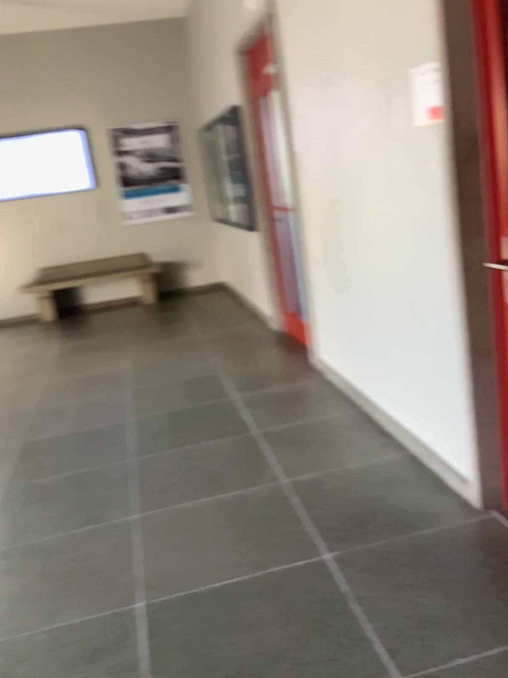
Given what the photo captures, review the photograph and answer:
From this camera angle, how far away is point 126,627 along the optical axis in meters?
2.30

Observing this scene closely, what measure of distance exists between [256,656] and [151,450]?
1822mm

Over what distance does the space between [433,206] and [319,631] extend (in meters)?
1.55

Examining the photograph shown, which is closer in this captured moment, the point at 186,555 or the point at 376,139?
the point at 186,555

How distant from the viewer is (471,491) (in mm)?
2738

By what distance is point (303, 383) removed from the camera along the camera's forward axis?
177 inches

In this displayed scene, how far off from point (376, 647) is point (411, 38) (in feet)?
6.91

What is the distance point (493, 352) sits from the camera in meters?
2.51

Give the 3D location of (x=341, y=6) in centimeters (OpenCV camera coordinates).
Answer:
(41, -156, 316)

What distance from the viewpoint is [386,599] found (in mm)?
2234

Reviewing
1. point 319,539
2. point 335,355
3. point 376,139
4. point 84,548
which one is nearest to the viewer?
point 319,539

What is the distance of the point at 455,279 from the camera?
253 centimetres

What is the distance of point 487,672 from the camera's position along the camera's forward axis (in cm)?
188

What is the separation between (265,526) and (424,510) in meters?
0.64

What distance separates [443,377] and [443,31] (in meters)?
1.32

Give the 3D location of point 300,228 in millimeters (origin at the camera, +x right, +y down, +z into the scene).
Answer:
(315, -748, 4609)

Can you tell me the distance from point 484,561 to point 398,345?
3.81 feet

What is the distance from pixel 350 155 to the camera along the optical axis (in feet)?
11.1

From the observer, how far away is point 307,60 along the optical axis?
378cm

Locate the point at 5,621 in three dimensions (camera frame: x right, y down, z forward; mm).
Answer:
(-877, 998, 2457)

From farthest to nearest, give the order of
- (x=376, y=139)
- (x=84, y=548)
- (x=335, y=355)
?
(x=335, y=355) > (x=376, y=139) > (x=84, y=548)

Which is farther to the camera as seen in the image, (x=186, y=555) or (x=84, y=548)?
(x=84, y=548)
